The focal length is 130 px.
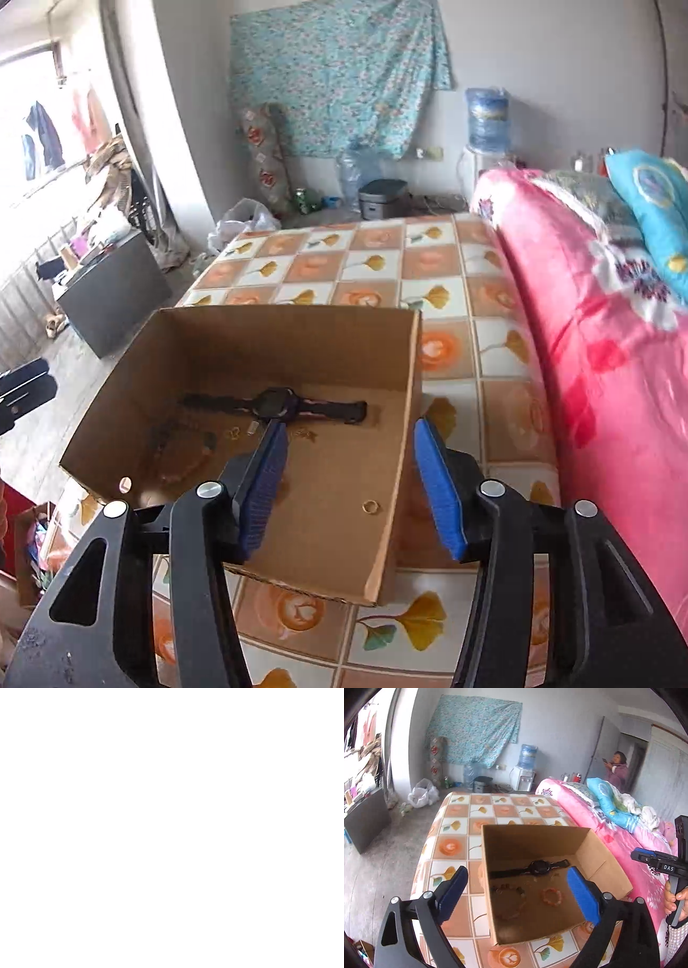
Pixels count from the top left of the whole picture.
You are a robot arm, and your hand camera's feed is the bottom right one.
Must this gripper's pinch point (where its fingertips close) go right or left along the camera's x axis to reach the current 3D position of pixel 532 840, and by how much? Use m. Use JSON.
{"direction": "right", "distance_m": 0.039}

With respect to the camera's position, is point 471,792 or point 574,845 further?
point 471,792

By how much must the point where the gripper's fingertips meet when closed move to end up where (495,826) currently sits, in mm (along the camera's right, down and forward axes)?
(-42, -49, 138)

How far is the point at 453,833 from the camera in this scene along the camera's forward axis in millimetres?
377

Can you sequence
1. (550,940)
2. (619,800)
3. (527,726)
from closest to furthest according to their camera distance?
1. (550,940)
2. (619,800)
3. (527,726)

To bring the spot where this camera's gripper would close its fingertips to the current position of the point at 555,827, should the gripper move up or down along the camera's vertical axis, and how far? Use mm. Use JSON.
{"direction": "up", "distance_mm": 49}

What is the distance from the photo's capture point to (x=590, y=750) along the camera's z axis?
185.9 centimetres

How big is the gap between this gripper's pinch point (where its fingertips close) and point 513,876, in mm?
191

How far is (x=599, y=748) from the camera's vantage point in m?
1.767

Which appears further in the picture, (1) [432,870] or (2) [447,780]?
(2) [447,780]

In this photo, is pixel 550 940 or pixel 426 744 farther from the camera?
pixel 426 744

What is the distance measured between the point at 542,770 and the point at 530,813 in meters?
1.816

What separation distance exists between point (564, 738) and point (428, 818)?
229.3cm

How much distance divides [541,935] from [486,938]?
4.29 inches

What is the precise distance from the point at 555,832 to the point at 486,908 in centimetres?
23.9

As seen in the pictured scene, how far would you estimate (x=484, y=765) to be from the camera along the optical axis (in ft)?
5.801

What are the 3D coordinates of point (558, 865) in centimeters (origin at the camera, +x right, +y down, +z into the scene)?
(12.0, 9.0, 35.3)

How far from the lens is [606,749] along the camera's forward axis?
1.788 meters

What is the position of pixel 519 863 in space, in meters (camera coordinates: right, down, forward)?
(0.007, 0.080, 0.342)

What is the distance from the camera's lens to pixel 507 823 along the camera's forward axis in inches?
18.78

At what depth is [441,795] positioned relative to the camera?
58.37 inches

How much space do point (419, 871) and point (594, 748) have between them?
2908 mm

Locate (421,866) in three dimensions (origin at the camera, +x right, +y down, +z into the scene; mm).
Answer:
(-244, 86, 271)

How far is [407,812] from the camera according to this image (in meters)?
1.099

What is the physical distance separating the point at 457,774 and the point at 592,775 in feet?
8.122

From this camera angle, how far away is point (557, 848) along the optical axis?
0.364 meters

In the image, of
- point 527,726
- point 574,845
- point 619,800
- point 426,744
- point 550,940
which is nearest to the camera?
point 550,940
